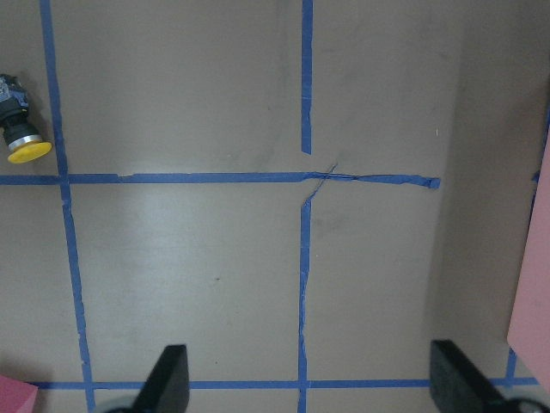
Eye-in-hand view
- Estimate how far from the lens the surface at (x=48, y=69) is.
[A] 6.9 cm [B] 12.1 cm [C] 21.4 cm [D] 37.7 cm
- D
- Estimate the real-world distance between the surface at (x=28, y=352) and the surface at (x=213, y=249).
[A] 36.5 cm [B] 24.3 cm
- B
- Find the depth of the surface at (x=28, y=352).
[A] 25.4 cm [B] 44.4 cm
- B
- how far away is the surface at (x=504, y=346) from the camera in this shot
[A] 25.3 cm [B] 44.6 cm
- B
- What's the z-distance of the surface at (x=213, y=249) from the camera?
[A] 21.0 cm [B] 41.7 cm [C] 10.6 cm [D] 82.8 cm
- B
- Find the real distance, not the image one, between the surface at (x=48, y=69) and the surface at (x=269, y=290).
[A] 57.9 cm [B] 16.3 cm [C] 30.7 cm
- C
